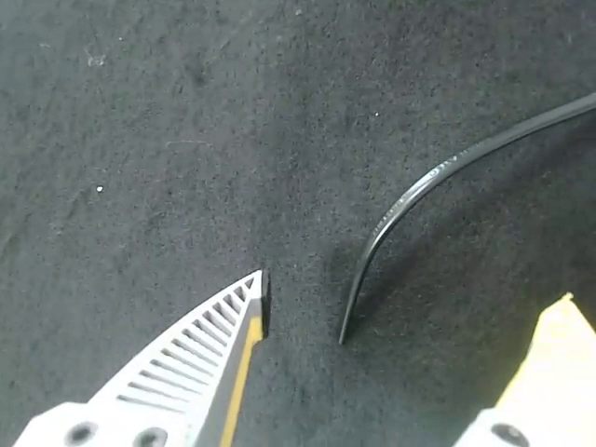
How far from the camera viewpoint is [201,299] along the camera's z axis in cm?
14.9

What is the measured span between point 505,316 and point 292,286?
0.06 m

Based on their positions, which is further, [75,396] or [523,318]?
[75,396]

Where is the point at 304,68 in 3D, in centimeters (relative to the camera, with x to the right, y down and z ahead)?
(0.6, -5.2, 14.9)

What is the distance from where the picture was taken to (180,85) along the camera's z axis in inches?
6.33

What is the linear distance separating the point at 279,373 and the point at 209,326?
0.05 metres

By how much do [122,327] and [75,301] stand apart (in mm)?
23

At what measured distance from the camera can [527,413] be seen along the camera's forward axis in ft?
0.25

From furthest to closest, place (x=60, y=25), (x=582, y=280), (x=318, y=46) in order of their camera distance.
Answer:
(x=60, y=25) > (x=318, y=46) > (x=582, y=280)

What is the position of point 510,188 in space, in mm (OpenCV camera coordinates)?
(67, -9, 128)

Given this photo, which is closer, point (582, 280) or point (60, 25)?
point (582, 280)

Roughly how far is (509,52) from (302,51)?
6.7 cm

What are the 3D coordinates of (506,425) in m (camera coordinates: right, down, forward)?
(0.037, 0.035, 0.073)

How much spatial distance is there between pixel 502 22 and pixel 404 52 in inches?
1.21

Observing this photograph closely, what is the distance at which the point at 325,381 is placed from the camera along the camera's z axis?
0.13 m

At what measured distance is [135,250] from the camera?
0.519 feet

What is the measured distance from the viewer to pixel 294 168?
5.72 inches

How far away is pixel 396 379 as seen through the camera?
0.424 ft

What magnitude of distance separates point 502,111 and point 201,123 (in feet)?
0.33

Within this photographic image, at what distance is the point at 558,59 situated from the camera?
12.9 cm

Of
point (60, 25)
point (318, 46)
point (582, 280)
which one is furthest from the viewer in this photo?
point (60, 25)

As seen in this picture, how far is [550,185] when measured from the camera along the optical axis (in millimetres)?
126
